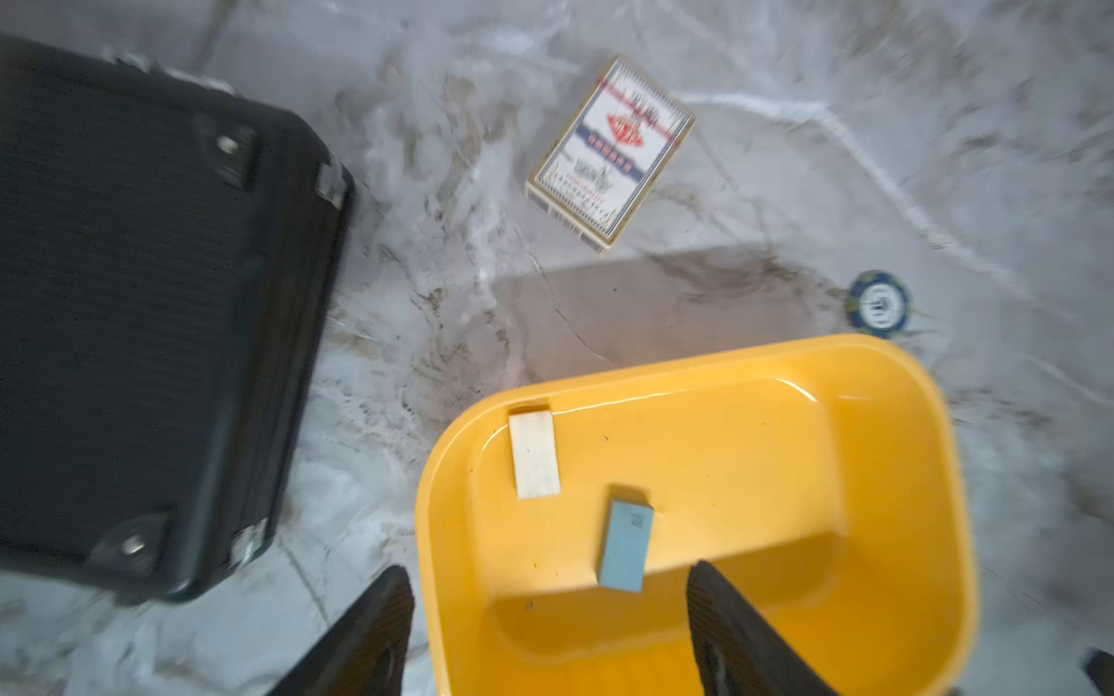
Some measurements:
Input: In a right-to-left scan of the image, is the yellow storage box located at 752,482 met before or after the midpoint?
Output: Before.
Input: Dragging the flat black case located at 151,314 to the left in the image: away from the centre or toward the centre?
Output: Away from the centre.
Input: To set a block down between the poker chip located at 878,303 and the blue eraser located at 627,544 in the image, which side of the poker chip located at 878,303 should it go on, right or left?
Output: Left.
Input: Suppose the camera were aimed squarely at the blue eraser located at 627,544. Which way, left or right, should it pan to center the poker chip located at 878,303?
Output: Right.
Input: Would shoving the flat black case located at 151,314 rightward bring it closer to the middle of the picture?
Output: Yes.
